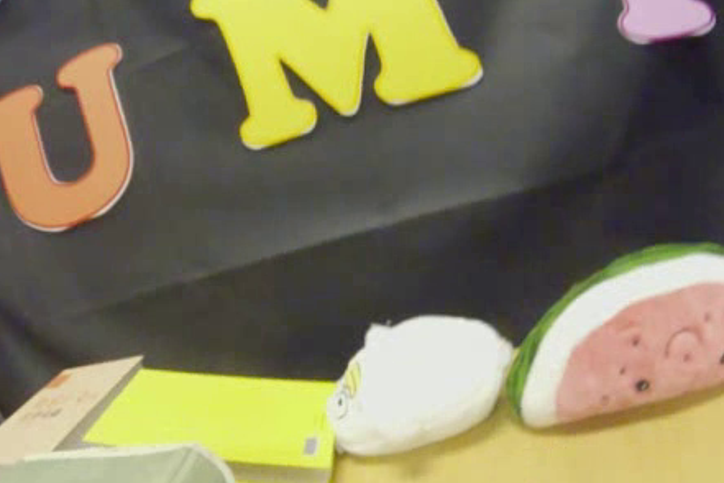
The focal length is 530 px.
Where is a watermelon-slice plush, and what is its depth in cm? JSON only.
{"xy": [662, 332], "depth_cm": 40.9}
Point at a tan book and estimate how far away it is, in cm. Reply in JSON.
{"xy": [51, 419], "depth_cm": 51.8}
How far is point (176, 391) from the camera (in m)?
0.561
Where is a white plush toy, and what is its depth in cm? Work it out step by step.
Position in the image: (424, 381)
Opposite edges: (329, 399), (507, 368)
Size in pixels = √((507 − 329)² + (399 − 368)²) = 181 px
True size ≈ 17.4 cm
Distance = focal length × true size / size in pixels = 530 × 17.4 / 181 = 51.0 cm
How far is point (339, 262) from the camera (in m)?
0.733
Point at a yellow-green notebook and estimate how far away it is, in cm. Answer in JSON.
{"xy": [225, 419], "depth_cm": 51.9}
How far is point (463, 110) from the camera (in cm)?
64.1
